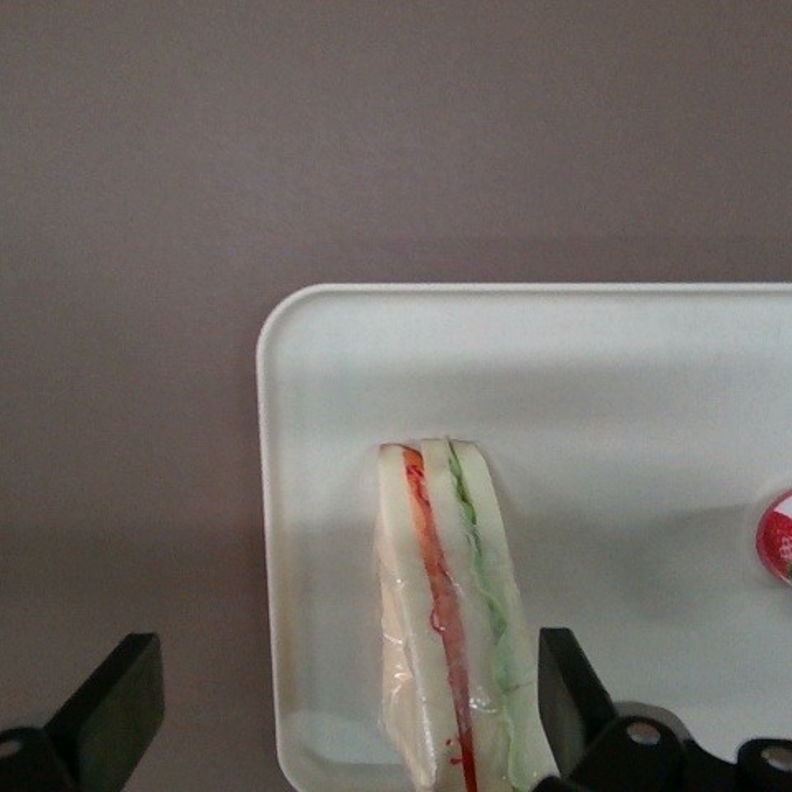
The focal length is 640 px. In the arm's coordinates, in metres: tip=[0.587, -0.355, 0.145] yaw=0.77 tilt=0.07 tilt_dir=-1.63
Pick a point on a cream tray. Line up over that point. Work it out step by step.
Cream tray: at (654, 380)
Going straight down, the gripper lands at: (379, 461)
Error right in the image ≈ 0.123 m
Error up in the image ≈ 0.035 m
Image right, in the arm's axes = (cos(yaw), sin(yaw)) = (cos(0.77), sin(0.77)) = (0.718, 0.696)
Image up, in the arm's axes = (-sin(yaw), cos(yaw)) = (-0.696, 0.718)
Move = error right · image right + error up · image up = 0.123 · (0.718, 0.696) + 0.035 · (-0.696, 0.718) = (0.064, 0.111) m
New position = tip + move = (0.587, -0.355) + (0.064, 0.111) = (0.651, -0.244) m
Distance to move = √(0.064² + 0.111²) = 0.128 m
Lined up before the move (within 0.02 m)? 0.128 ≥ 0.02, so no
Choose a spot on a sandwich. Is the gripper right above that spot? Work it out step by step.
Sandwich: at (452, 636)
Going straight down, the gripper lands at: (379, 461)
Error right in the image ≈ 0.030 m
Error up in the image ≈ -0.050 m
Image right, in the arm's axes = (cos(yaw), sin(yaw)) = (cos(0.77), sin(0.77)) = (0.718, 0.696)
Image up, in the arm's axes = (-sin(yaw), cos(yaw)) = (-0.696, 0.718)
Move = error right · image right + error up · image up = 0.030 · (0.718, 0.696) + (-0.050) · (-0.696, 0.718) = (0.056, -0.015) m
New position = tip + move = (0.587, -0.355) + (0.056, -0.015) = (0.643, -0.370) m
Distance to move = √(0.056² + (-0.015)²) = 0.058 m
Lined up (within 0.02 m)? 0.058 ≥ 0.02, so no
